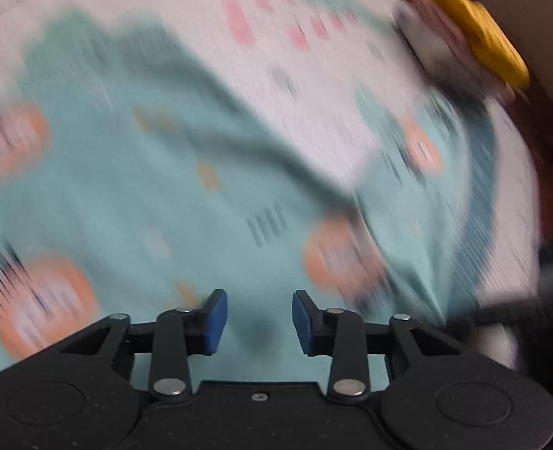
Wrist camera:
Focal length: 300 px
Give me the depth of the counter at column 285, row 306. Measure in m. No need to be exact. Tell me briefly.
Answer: No counter in view, so I can't say.
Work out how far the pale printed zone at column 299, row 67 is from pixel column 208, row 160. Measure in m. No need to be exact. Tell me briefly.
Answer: Roughly 0.14m in a straight line.
